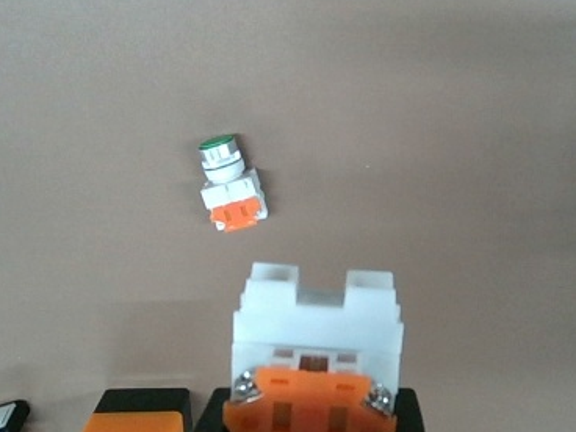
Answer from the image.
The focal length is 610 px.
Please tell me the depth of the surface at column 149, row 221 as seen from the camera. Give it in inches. 18.3 inches
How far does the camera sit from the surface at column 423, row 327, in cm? 48.5 centimeters
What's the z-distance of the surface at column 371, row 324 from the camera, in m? 0.139 meters
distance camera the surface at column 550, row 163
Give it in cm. 43.4 centimeters
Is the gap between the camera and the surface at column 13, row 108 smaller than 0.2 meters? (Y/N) N
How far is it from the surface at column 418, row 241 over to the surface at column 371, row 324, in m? 0.331 meters
